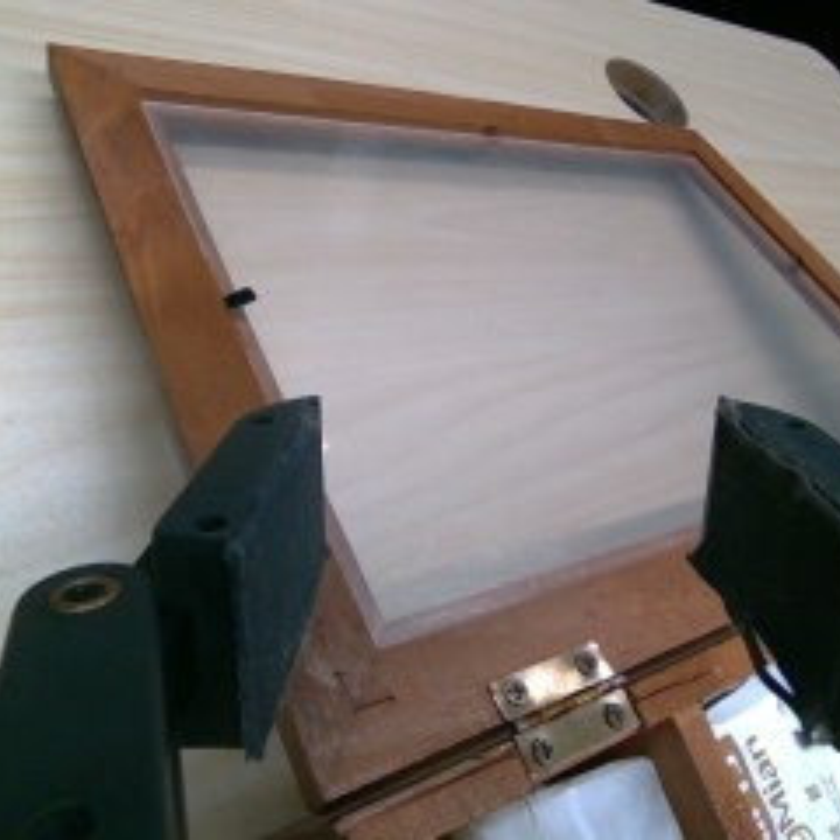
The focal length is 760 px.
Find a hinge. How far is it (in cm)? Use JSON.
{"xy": [561, 698], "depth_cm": 12.5}
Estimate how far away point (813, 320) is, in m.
0.283
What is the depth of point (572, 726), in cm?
12.3
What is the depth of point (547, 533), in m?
0.205
